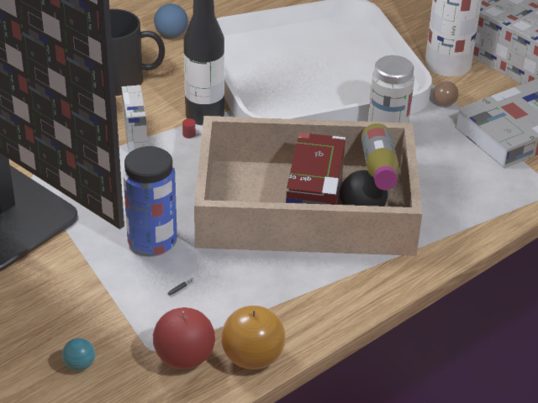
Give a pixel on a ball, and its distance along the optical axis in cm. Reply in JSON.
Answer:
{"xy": [445, 93], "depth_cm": 191.2}

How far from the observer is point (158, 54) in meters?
2.034

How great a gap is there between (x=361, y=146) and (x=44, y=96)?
1.711 feet

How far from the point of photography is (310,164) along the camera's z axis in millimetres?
1685

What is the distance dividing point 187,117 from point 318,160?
0.290 metres

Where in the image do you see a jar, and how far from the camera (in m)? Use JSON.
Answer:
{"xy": [150, 200], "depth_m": 1.592}

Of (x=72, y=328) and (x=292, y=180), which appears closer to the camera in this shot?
(x=72, y=328)

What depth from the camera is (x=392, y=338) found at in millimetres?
2836

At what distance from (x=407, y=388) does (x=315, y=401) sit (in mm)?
207

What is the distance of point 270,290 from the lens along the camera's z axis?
1615mm

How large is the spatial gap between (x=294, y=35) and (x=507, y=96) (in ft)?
1.271

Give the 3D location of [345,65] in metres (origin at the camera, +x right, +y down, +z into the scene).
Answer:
(0.125, -0.221, 2.014)

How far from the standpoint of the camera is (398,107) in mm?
1807

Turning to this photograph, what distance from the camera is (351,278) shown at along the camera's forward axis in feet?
5.372

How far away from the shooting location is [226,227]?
1.650 m

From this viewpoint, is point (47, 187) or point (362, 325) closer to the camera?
point (362, 325)

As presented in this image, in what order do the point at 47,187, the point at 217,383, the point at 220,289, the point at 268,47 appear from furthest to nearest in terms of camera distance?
the point at 268,47 > the point at 47,187 > the point at 220,289 > the point at 217,383

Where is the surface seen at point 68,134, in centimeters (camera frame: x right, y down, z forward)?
(-23.7, -7.9, 146.4)

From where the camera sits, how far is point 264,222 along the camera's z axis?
1642mm
